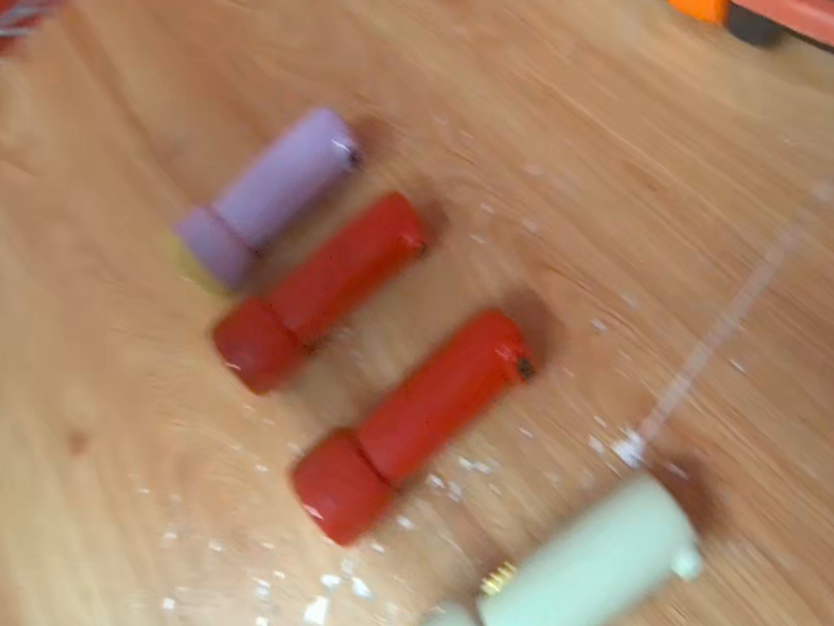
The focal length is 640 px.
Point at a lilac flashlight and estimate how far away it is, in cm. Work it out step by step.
Pixel: (277, 194)
Edges: (198, 264), (346, 123)
Span in the image = √((346 - 198)² + (264 - 123)²) = 204 px
Actual span ≈ 11.2 cm
Distance from the camera = focal length · actual span / span in the image = 640 · 11.2 / 204 = 35.1 cm
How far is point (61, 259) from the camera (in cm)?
44.1
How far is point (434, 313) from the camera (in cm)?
34.4
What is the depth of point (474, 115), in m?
0.382
